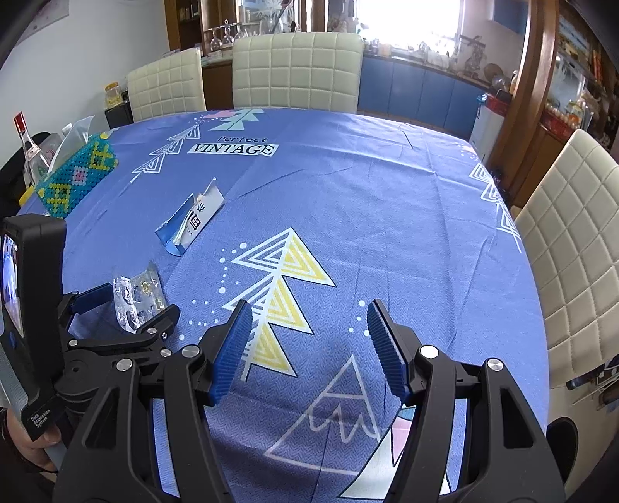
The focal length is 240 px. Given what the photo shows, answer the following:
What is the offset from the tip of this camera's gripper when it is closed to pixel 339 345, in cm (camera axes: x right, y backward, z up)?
(2.2, -3.8, -3.6)

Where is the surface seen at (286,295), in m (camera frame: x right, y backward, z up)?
(-0.018, -0.195, -0.039)

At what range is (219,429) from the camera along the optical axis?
12.3cm

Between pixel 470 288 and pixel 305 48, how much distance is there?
676 mm

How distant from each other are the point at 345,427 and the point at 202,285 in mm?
165

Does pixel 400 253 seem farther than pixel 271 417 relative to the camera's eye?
Yes

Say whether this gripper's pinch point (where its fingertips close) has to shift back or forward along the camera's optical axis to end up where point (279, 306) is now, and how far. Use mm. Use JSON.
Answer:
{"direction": "forward", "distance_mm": 59}

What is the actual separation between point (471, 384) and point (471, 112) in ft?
10.52

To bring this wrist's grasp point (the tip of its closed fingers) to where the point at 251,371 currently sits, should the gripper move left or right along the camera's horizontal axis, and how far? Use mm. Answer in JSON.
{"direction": "left", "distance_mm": 43}

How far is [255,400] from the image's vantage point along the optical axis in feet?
0.46

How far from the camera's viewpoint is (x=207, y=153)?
35.4 cm

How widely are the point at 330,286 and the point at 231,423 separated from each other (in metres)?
0.14

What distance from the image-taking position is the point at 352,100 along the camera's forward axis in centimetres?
55.2

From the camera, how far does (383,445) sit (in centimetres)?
11.6

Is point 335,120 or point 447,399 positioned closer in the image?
point 447,399

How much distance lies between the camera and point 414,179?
0.30 meters

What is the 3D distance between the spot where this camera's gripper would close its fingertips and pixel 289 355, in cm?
5.6

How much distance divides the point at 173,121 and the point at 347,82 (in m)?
0.48

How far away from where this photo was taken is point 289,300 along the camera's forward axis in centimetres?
19.2

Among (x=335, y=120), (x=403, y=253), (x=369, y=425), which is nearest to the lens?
(x=369, y=425)

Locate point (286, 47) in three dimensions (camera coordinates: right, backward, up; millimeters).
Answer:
(-64, -491, 564)

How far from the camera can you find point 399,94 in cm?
224.3

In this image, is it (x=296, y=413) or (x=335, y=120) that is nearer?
(x=296, y=413)

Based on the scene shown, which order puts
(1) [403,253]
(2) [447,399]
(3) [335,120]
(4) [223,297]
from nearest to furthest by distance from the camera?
1. (2) [447,399]
2. (4) [223,297]
3. (1) [403,253]
4. (3) [335,120]

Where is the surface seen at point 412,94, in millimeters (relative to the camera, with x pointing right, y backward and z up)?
(1216, -2180, 1805)

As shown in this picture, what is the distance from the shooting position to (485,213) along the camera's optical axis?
10.29 inches

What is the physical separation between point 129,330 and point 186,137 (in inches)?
15.98
